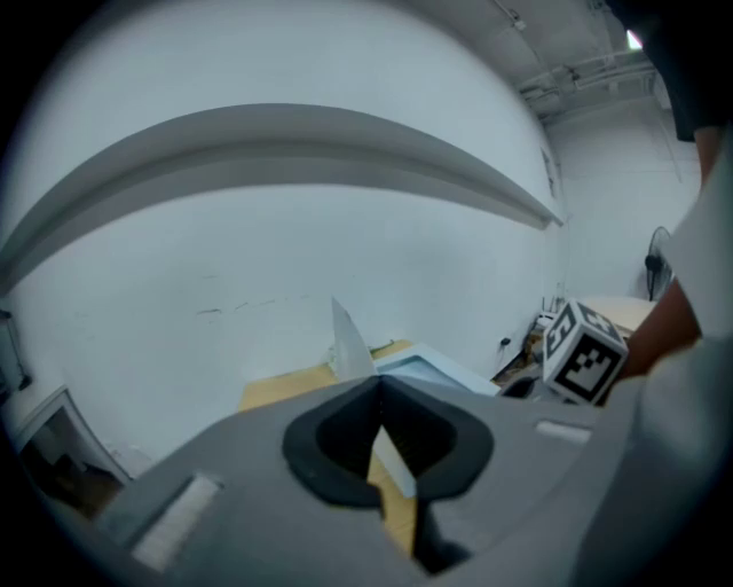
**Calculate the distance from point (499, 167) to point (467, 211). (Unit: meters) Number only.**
0.279

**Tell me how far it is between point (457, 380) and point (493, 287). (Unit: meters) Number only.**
0.825

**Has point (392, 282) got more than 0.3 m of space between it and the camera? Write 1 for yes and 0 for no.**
1

